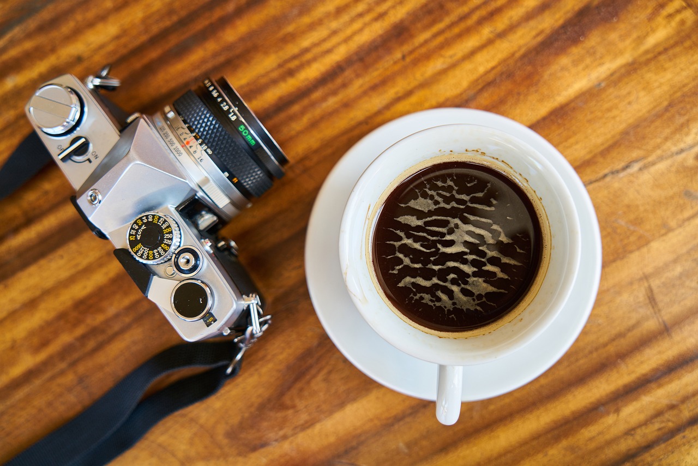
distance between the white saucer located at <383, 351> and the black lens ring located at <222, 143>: 4.8 inches.
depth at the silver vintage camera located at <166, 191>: 10.7 inches.
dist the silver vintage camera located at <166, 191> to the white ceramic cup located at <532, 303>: 6.5 inches.
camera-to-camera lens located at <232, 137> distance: 11.0 inches.
